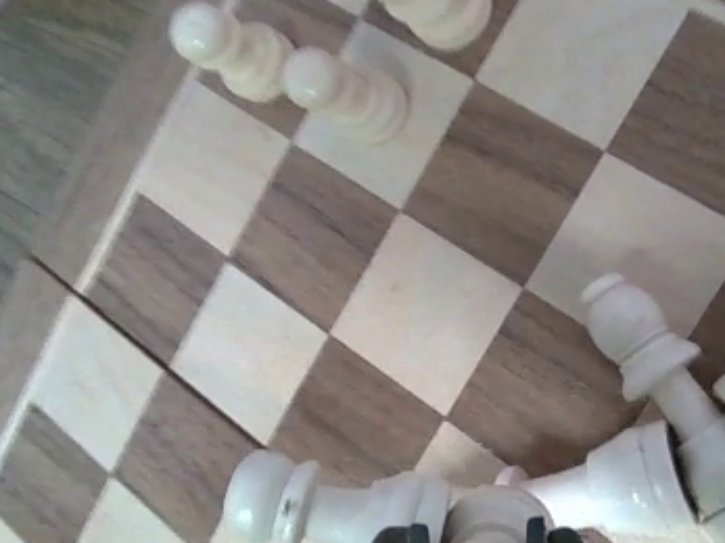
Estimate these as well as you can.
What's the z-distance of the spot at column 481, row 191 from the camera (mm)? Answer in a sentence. The camera sees the spot at column 481, row 191 at a depth of 158 millimeters.
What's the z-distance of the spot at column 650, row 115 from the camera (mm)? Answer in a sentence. The camera sees the spot at column 650, row 115 at a depth of 144 millimeters.
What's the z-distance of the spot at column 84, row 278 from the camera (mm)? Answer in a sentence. The camera sees the spot at column 84, row 278 at a depth of 204 millimeters.
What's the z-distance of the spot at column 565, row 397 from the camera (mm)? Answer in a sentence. The camera sees the spot at column 565, row 397 at a depth of 147 millimeters.
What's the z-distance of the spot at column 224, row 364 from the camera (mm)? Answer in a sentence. The camera sees the spot at column 224, row 364 at a depth of 183 millimeters.
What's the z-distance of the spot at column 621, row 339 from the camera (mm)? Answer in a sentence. The camera sees the spot at column 621, row 339 at a depth of 133 millimeters.
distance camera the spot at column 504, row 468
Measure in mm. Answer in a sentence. The range from the camera to the spot at column 504, row 468 is 151 millimeters.
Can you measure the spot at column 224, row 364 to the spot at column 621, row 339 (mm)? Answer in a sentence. A straight line from the spot at column 224, row 364 to the spot at column 621, row 339 would be 89 millimeters long.
